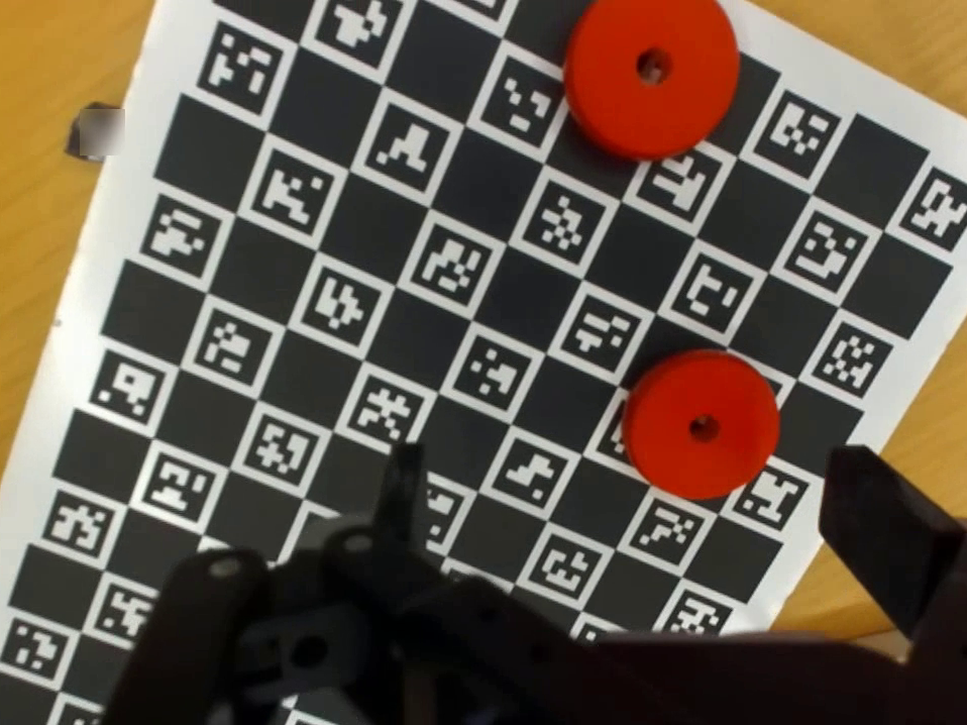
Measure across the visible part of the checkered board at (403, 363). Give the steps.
True span ~ 21.9 cm
Opposite edges: (41, 363), (934, 363)
Span in pixels = 934 - 41 = 893 px
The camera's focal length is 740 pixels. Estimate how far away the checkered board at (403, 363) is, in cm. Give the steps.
Depth = focal length * true span / span in pixels = 740 * 21.9 / 893 = 18.1 cm
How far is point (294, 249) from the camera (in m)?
0.174
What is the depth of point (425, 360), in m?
0.181
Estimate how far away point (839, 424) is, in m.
0.188
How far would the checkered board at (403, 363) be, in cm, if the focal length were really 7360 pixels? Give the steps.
Depth = focal length * true span / span in pixels = 7360 * 21.9 / 893 = 180.5 cm
